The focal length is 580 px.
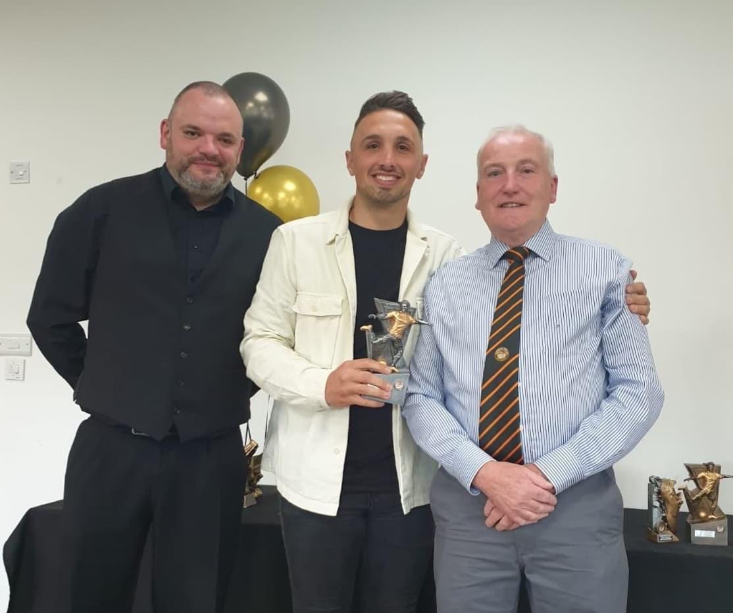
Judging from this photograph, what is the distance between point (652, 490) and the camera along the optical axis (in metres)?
2.06

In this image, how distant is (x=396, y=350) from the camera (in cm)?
140

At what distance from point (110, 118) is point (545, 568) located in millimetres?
2858

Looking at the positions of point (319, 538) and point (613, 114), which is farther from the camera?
point (613, 114)

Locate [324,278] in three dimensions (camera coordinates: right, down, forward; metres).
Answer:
(-0.11, -0.08, 1.60)

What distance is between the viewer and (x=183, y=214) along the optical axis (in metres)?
1.73

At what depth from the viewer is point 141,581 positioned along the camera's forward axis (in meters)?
2.15

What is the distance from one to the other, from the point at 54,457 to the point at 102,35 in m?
2.18

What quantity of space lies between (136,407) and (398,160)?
0.98m

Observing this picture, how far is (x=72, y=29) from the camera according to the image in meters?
2.99

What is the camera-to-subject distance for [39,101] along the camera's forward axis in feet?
9.93

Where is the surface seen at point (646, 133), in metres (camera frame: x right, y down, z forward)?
(1.22, -0.75, 2.53)

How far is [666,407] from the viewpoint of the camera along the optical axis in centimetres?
253

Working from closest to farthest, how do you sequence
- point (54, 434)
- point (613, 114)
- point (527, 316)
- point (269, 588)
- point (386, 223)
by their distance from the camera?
point (527, 316) < point (386, 223) < point (269, 588) < point (613, 114) < point (54, 434)

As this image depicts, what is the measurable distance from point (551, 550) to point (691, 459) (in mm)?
1611

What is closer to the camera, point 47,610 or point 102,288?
point 102,288

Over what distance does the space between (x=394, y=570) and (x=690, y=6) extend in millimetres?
2556

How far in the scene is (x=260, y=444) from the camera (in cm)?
291

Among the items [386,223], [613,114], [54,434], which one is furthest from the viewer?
[54,434]

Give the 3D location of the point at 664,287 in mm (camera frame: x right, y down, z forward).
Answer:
(1295, -83, 2523)

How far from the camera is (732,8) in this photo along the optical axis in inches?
96.7

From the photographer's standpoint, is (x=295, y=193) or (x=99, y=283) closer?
(x=99, y=283)

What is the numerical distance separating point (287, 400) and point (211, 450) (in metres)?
0.33
